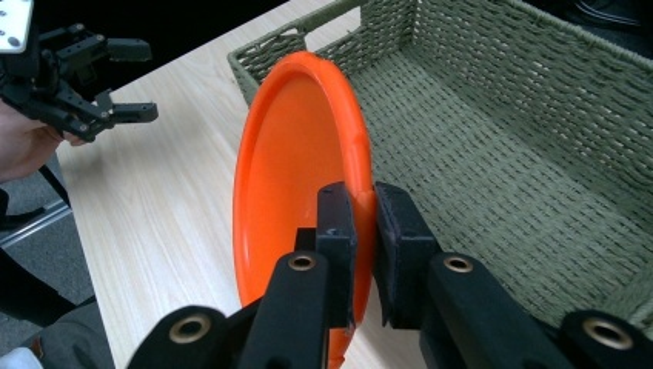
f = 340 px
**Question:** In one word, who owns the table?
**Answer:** Unknown

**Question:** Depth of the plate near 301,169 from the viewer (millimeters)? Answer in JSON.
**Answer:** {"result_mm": 202}

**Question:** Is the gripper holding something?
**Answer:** Yes, an orange dish.

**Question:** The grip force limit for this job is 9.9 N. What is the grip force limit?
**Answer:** The grip force limit is 9.9 N.

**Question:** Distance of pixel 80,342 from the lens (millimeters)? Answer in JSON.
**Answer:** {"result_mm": 413}

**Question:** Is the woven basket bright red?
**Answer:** No, it's greyish green.

